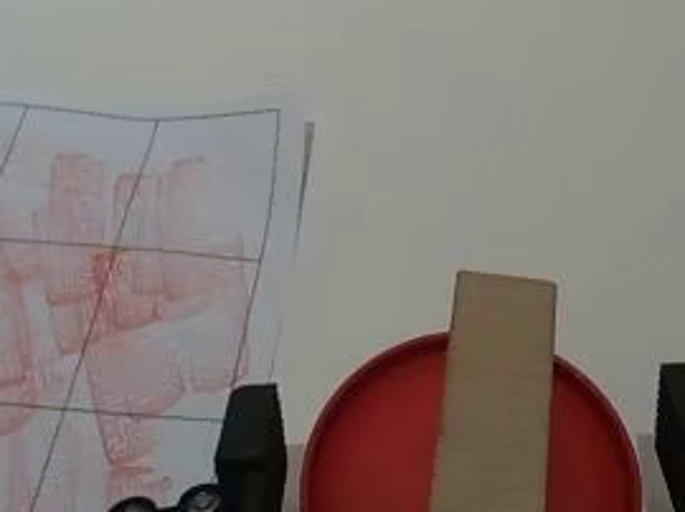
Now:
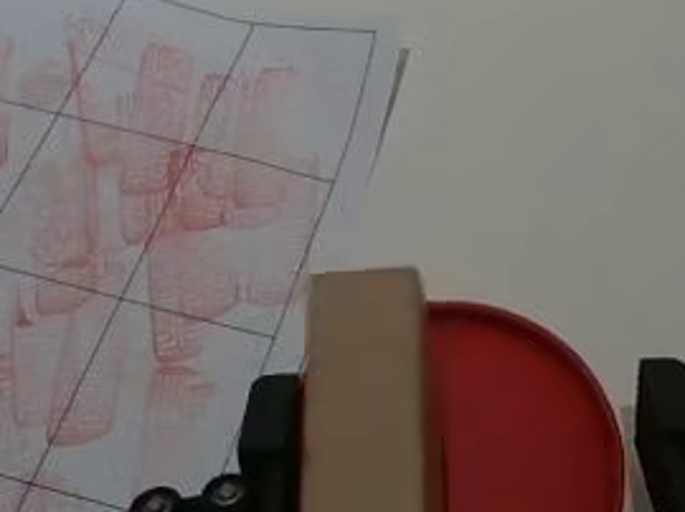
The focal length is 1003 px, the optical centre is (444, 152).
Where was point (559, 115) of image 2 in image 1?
[465, 163]
